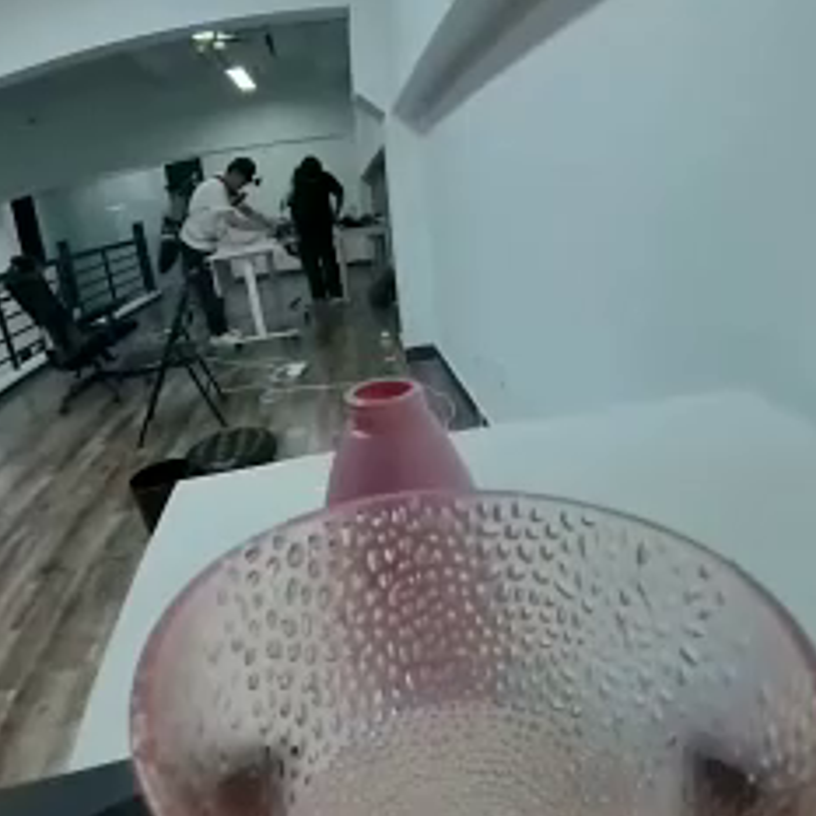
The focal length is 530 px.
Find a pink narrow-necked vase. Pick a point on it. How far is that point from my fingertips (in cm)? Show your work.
Where the fingertips would meet: pixel (449, 734), depth: about 10.7 cm
Pink narrow-necked vase: pixel (393, 439), depth: about 17.4 cm
Forward = object depth - fingertip depth = 17.4 - 10.7 = 6.7 cm
Right of the fingertips: about -2.2 cm
Down from the fingertips: about -6.8 cm
Distance = sqrt(forward^2 + right^2 + down^2) = sqrt(6.7^2 + (-2.2)^2 + (-6.8)^2) = 9.8 cm
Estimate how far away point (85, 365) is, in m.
3.00
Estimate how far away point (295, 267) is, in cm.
493.5
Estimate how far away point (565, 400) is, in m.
1.32
